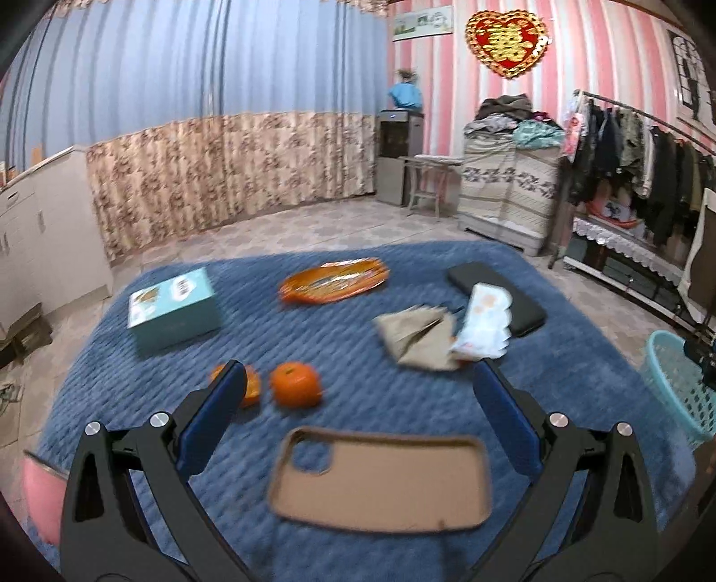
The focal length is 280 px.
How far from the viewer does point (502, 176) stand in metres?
1.746

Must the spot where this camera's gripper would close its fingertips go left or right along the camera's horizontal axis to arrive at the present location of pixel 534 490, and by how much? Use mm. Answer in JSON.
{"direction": "right", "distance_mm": 39}

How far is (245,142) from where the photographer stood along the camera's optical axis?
1995 millimetres

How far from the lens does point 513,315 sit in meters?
0.305

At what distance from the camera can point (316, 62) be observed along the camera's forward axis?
1.974 meters

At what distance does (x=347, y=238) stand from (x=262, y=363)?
173.3 centimetres

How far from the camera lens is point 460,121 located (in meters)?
2.237

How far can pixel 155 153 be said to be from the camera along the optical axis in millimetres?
1497

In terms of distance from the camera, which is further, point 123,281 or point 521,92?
point 521,92

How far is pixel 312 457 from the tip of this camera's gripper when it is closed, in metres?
0.108

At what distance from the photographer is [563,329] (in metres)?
0.288

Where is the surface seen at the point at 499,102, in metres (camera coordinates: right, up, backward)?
(1.077, 1.393, -1.566)

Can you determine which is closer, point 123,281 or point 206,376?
point 206,376

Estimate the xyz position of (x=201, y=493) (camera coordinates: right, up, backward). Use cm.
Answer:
(-11.3, -15.1, -13.2)

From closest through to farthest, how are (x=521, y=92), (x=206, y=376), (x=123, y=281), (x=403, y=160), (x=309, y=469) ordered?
(x=309, y=469), (x=206, y=376), (x=123, y=281), (x=521, y=92), (x=403, y=160)

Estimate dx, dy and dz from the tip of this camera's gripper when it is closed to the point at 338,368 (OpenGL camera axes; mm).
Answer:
(-18, -45, -124)

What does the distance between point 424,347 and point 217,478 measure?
218mm

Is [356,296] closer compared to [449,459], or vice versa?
[449,459]

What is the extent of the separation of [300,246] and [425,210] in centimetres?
145.1

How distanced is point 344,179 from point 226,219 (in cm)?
130.8

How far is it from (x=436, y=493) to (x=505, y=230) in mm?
2133

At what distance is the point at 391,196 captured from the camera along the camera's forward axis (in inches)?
111.51

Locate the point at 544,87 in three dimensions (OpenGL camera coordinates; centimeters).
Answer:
(158.2, 167.1, -148.0)

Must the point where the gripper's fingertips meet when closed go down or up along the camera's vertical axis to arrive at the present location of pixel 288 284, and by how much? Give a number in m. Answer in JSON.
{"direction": "up", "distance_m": 0.036}

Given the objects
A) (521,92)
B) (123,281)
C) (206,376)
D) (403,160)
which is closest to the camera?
(206,376)

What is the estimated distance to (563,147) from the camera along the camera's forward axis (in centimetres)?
129.8

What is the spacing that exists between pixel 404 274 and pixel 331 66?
107.26 inches
